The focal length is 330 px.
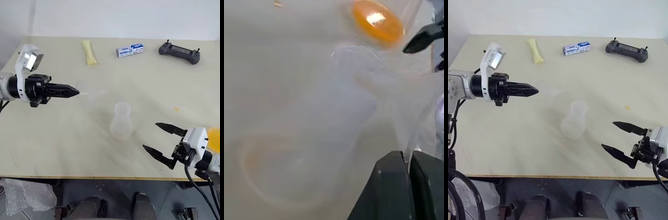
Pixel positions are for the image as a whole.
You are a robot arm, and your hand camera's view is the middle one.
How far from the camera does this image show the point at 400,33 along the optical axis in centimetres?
53.0

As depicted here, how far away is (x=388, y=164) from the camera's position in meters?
0.078

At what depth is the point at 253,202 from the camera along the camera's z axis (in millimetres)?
259

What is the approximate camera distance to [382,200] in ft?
0.212

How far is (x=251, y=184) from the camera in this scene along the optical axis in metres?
0.268

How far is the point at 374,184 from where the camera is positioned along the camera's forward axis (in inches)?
2.79
